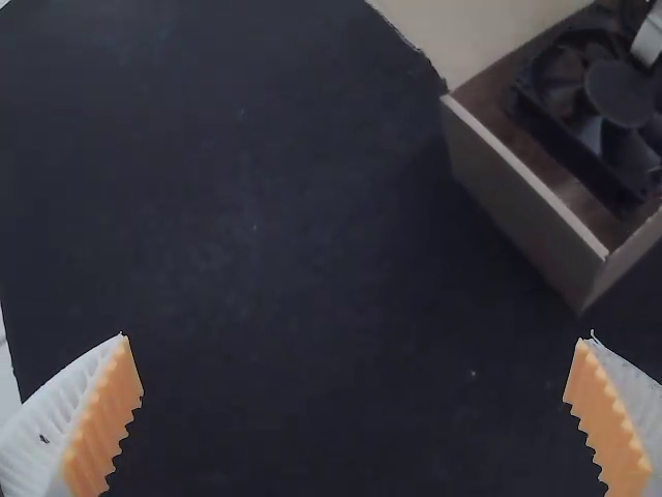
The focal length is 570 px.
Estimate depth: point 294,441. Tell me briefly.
Point 294,441 sits about 33.5 centimeters away.
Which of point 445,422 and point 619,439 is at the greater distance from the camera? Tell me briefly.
Probably point 445,422.
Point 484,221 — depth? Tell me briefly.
Its depth is about 36.3 centimeters.
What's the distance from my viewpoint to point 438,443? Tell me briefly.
Depth: 31.7 centimeters.
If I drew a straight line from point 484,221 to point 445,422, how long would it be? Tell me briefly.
My estimate is 13.2 centimeters.
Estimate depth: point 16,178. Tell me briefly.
About 49.1 centimeters from the camera.
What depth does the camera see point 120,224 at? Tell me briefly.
About 42.9 centimeters from the camera.
